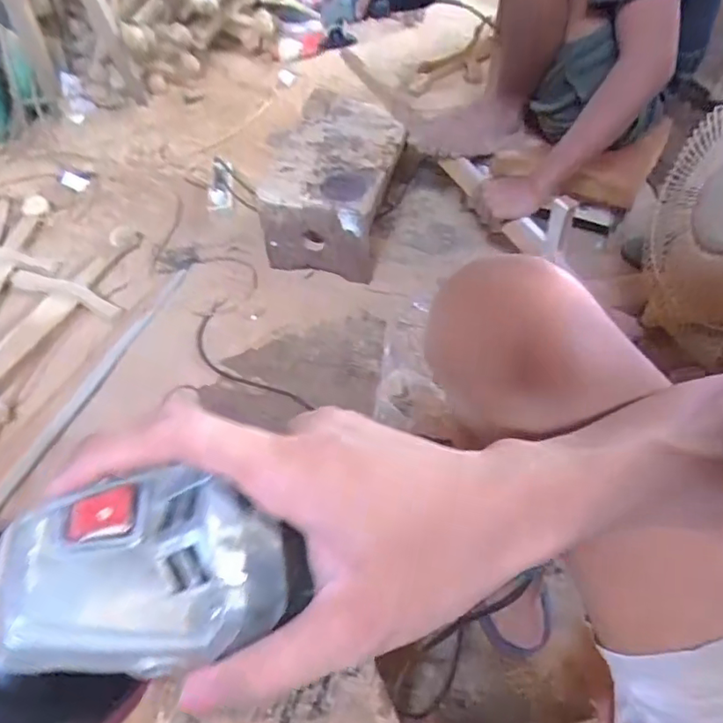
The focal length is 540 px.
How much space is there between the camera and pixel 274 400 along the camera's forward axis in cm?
97.7

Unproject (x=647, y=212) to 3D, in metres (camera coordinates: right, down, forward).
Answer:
(0.578, -0.301, 1.094)

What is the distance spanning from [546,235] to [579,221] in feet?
0.793

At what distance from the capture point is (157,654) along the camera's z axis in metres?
0.174

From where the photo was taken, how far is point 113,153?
4.833ft

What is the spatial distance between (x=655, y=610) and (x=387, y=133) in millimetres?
1044

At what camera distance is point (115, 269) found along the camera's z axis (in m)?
1.179

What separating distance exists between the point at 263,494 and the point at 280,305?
93.6cm

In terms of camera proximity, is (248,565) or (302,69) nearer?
(248,565)

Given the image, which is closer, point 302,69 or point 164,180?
point 164,180

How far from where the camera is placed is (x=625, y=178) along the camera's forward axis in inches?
41.61

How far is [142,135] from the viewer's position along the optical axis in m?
1.531

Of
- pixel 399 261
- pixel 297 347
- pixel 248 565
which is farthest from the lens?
pixel 399 261

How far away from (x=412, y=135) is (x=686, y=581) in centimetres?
101.4

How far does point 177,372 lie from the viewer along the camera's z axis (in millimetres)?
999

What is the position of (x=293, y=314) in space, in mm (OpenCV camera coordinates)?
(-137, -95, 1090)

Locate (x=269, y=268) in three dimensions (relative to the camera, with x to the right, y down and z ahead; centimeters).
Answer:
(-19.5, -19.7, 114.7)

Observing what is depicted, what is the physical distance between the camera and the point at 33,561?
172 mm

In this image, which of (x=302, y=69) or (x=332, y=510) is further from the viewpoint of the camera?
(x=302, y=69)

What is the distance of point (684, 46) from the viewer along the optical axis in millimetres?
858

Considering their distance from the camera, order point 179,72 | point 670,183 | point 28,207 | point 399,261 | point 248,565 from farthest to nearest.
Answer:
1. point 179,72
2. point 28,207
3. point 399,261
4. point 670,183
5. point 248,565

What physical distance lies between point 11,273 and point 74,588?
46.86 inches

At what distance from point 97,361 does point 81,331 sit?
9.3cm
